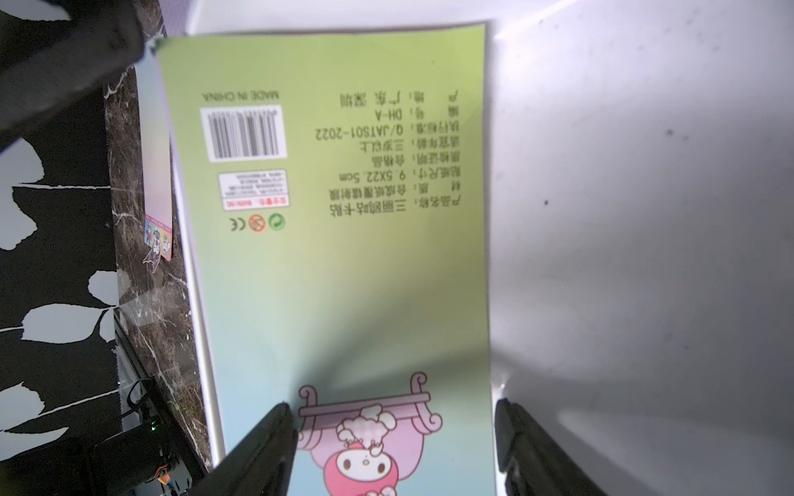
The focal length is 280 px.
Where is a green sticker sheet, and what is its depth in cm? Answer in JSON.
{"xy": [326, 131], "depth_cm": 8.5}
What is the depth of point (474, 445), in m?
0.10
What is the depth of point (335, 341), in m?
0.09
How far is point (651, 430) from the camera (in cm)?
7.6
